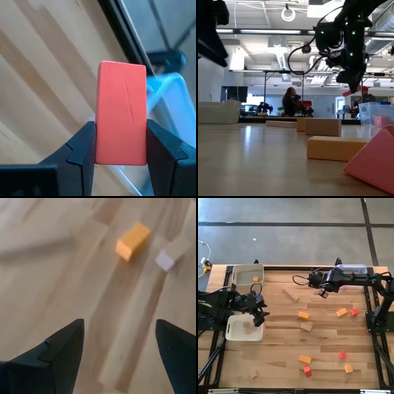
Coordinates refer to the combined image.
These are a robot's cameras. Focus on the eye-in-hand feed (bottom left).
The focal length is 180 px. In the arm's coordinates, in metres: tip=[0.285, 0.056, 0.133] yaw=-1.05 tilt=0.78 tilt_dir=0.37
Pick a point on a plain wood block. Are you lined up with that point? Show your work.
Plain wood block: at (174, 251)
Where the gripper would land, going straight down: (99, 354)
Error right in the picture ~ 0.122 m
Error up in the picture ~ 0.165 m
Picture right, in the arm's axes = (cos(yaw), sin(yaw)) = (cos(-1.05), sin(-1.05)) = (0.498, -0.867)
Picture up, in the arm's axes = (-sin(yaw), cos(yaw)) = (0.867, 0.498)
Move = error right * picture right + error up * picture up = 0.122 * (0.498, -0.867) + 0.165 * (0.867, 0.498) = (0.204, -0.024) m
Target = tip + move = (0.285, 0.056) + (0.204, -0.024) = (0.489, 0.032) m
Length of the move = sqrt(0.204**2 + (-0.024)**2) = 0.205 m
Lined up (within 0.02 m)? 0.205 >= 0.02, so no
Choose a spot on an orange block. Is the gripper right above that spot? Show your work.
Orange block: at (133, 241)
Where the gripper would land, going straight down: (99, 354)
Error right in the picture ~ 0.050 m
Error up in the picture ~ 0.176 m
Picture right, in the arm's axes = (cos(yaw), sin(yaw)) = (cos(-1.05), sin(-1.05)) = (0.498, -0.867)
Picture up, in the arm's axes = (-sin(yaw), cos(yaw)) = (0.867, 0.498)
Move = error right * picture right + error up * picture up = 0.050 * (0.498, -0.867) + 0.176 * (0.867, 0.498) = (0.177, 0.044) m
Target = tip + move = (0.285, 0.056) + (0.177, 0.044) = (0.462, 0.100) m
Length of the move = sqrt(0.177**2 + 0.044**2) = 0.182 m
Lined up (within 0.02 m)? 0.182 >= 0.02, so no
